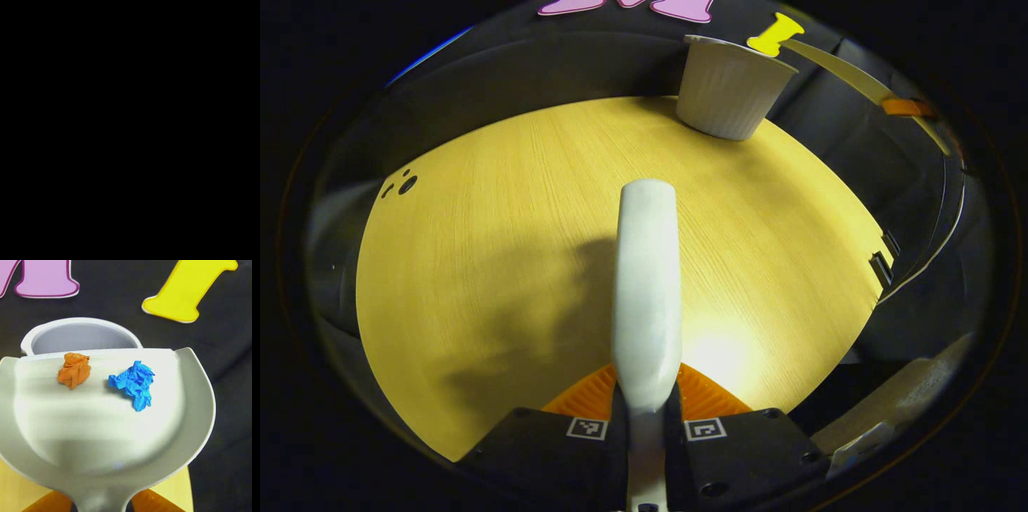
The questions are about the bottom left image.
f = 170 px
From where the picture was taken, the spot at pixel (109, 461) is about 13.6 cm away.
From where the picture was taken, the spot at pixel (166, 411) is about 16.7 cm away.
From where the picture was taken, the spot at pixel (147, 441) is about 15.0 cm away.
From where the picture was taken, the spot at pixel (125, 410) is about 16.3 cm away.
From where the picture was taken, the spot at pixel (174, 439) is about 14.8 cm away.
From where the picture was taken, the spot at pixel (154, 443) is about 14.9 cm away.
